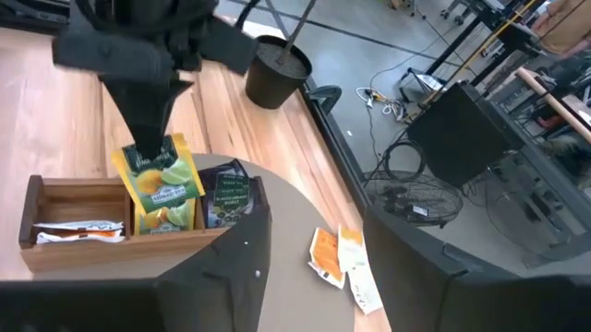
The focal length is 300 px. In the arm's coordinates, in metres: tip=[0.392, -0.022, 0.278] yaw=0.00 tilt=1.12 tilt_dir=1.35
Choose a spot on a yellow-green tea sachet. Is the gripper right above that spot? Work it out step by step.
Yellow-green tea sachet: pixel (161, 179)
Where the gripper would land: below the picture
Error right in the picture ≈ -0.071 m
Error up in the picture ≈ 0.122 m
Picture right, in the arm's axes = (cos(yaw), sin(yaw)) = (cos(0.00), sin(0.00)) = (1.000, 0.000)
Picture up, in the arm's axes = (-sin(yaw), cos(yaw)) = (0.000, 1.000)
Move = error right × picture right + error up × picture up = -0.071 × (1.000, 0.000) + 0.122 × (0.000, 1.000) = (-0.071, 0.122) m
Goal = tip + move = (0.392, -0.022) + (-0.071, 0.122) = (0.321, 0.100) m
Length of the move = √((-0.071)² + 0.122²) = 0.141 m
Lined up (within 0.02 m)? 0.141 ≥ 0.02, so no
